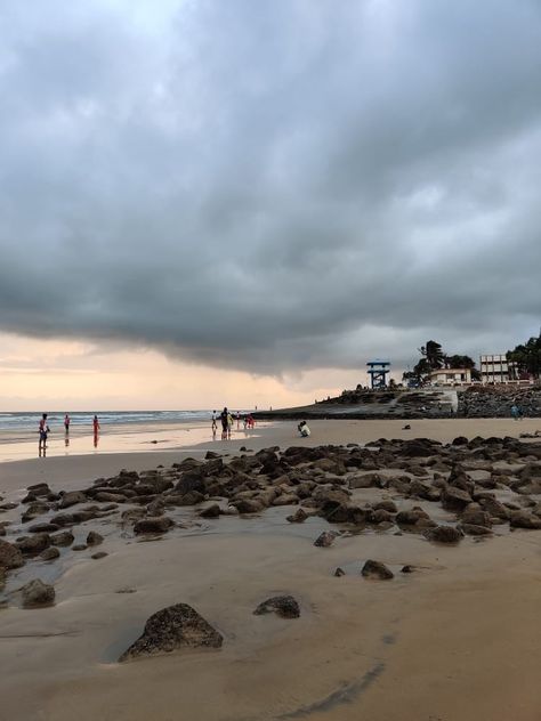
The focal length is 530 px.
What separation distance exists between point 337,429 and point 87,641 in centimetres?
3947

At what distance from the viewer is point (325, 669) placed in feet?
11.4

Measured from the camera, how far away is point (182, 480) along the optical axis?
1165 cm

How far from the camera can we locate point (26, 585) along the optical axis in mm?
5477

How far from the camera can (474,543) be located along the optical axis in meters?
6.57

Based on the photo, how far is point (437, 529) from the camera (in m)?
6.79

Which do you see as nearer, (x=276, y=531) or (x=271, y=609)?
(x=271, y=609)

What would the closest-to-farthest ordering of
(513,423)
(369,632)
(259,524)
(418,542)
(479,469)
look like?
(369,632), (418,542), (259,524), (479,469), (513,423)

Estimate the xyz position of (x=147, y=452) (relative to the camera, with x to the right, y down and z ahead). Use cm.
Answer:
(-549, 411, 2389)

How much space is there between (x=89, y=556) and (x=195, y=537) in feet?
4.79

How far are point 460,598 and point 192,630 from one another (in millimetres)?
2391

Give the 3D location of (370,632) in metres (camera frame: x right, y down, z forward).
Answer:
(0.75, 2.06, 4.04)

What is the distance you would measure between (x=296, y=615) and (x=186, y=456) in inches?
693

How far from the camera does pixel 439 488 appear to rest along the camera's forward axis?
10336mm

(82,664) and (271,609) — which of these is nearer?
(82,664)

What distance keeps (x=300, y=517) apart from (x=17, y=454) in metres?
21.1

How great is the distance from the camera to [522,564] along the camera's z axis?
563cm

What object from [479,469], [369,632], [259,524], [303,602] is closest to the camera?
[369,632]

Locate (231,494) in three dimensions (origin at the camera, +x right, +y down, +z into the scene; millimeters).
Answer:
(-828, 2819, 11227)

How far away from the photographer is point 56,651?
3926mm

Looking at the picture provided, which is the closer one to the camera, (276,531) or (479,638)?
(479,638)

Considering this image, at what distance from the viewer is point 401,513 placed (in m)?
7.88

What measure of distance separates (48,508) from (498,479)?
31.0 ft
